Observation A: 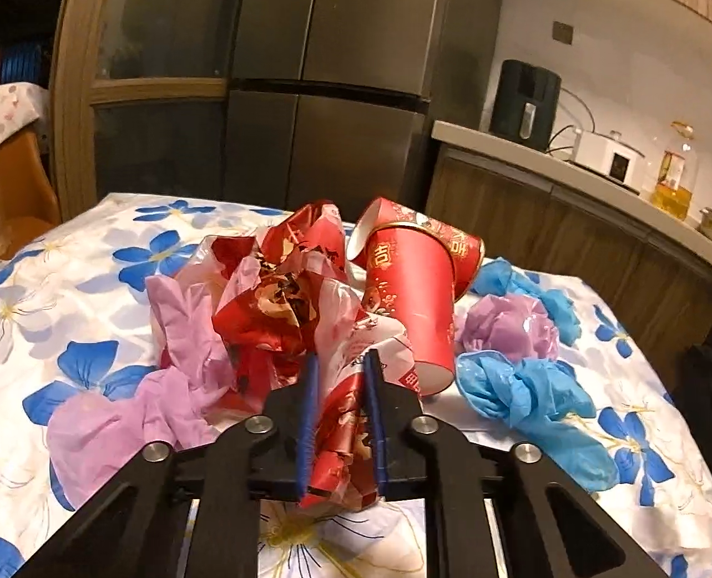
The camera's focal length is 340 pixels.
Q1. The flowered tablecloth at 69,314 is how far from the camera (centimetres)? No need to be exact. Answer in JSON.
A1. {"answer_cm": 17}

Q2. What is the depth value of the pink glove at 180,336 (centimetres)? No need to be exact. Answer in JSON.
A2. {"answer_cm": 14}

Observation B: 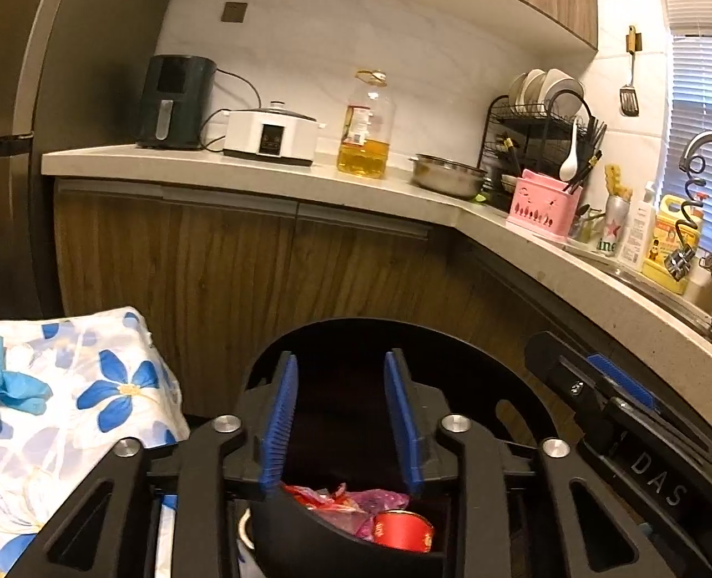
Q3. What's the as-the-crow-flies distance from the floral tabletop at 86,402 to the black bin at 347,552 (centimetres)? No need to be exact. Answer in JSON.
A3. {"answer_cm": 25}

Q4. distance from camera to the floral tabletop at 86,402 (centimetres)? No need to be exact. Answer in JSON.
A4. {"answer_cm": 21}

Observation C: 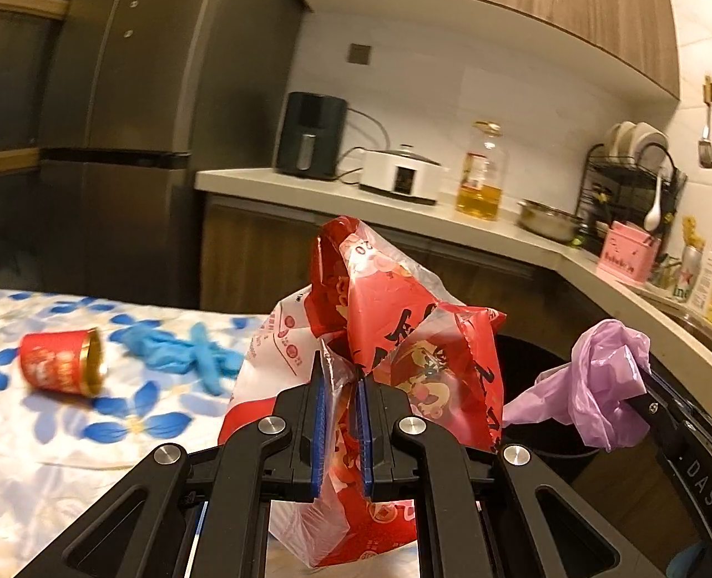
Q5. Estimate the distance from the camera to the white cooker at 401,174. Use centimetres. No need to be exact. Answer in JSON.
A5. {"answer_cm": 98}

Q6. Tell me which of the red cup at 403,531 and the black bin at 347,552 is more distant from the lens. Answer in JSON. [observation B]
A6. {"answer": "red cup"}

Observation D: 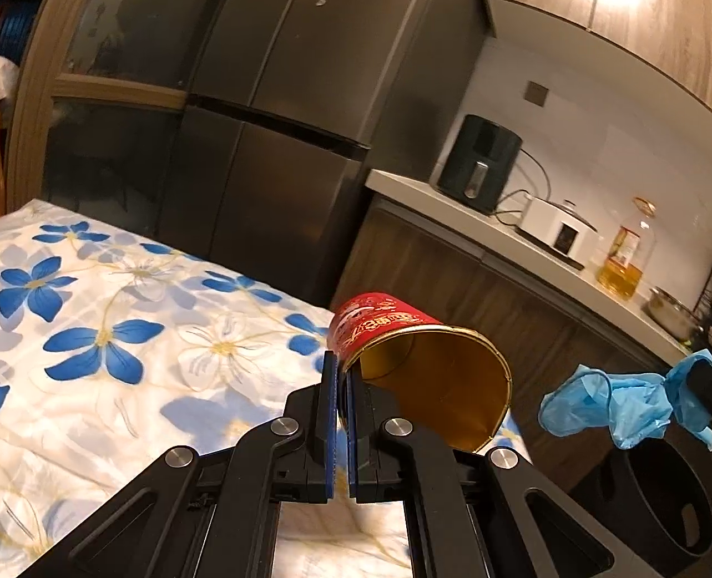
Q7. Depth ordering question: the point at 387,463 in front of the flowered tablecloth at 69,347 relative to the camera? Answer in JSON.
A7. {"answer": true}

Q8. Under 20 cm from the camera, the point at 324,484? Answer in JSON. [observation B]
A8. {"answer": false}

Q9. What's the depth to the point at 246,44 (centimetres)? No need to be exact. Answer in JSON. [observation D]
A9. {"answer_cm": 76}

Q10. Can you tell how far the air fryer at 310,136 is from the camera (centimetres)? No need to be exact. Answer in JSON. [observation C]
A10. {"answer_cm": 101}

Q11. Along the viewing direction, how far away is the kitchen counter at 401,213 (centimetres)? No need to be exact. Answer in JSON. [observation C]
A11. {"answer_cm": 78}

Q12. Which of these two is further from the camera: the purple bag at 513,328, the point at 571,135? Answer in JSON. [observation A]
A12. {"answer": "point at 571,135"}

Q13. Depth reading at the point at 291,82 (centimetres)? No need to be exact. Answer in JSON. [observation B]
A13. {"answer_cm": 101}

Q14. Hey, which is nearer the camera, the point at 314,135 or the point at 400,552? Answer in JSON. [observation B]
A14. {"answer": "point at 400,552"}

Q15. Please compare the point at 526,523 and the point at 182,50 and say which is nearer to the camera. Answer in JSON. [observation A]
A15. {"answer": "point at 526,523"}

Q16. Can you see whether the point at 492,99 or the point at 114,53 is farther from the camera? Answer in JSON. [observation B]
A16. {"answer": "point at 492,99"}

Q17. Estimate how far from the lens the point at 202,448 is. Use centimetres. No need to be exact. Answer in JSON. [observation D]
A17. {"answer_cm": 19}

